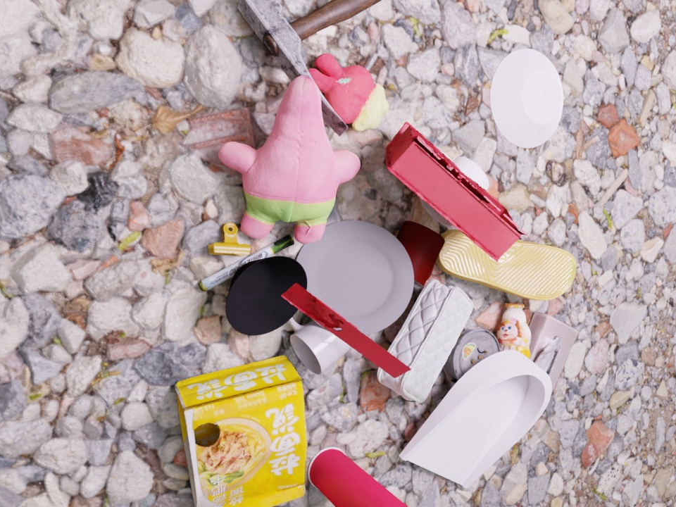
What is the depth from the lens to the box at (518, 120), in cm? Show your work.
Edges: (552, 63), (430, 206)
Physical size across the view ≈ 28.3 cm
Size in pixels = √((552 - 430)² + (206 - 63)²) = 188 px
Focal length ≈ 650 px
Distance = focal length × physical size / size in pixels = 650 × 28.3 / 188 = 97.8 cm
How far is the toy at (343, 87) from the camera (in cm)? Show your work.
Edges: (317, 56), (378, 125)
Physical size across the view ≈ 13.5 cm
Size in pixels = √((378 - 317)² + (125 - 56)²) = 92 px
Distance = focal length × physical size / size in pixels = 650 × 13.5 / 92 = 95.4 cm
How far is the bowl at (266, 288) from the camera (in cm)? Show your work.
Edges: (229, 286), (306, 286)
Physical size across the view ≈ 10.6 cm
Size in pixels = 306 - 229 = 77 px
Distance = focal length × physical size / size in pixels = 650 × 10.6 / 77 = 89.5 cm
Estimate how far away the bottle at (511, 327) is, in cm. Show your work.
Edges: (506, 303), (529, 358)
Physical size across the view ≈ 10.7 cm
Size in pixels = √((529 - 506)² + (358 - 303)²) = 60 px
Distance = focal length × physical size / size in pixels = 650 × 10.7 / 60 = 115.9 cm
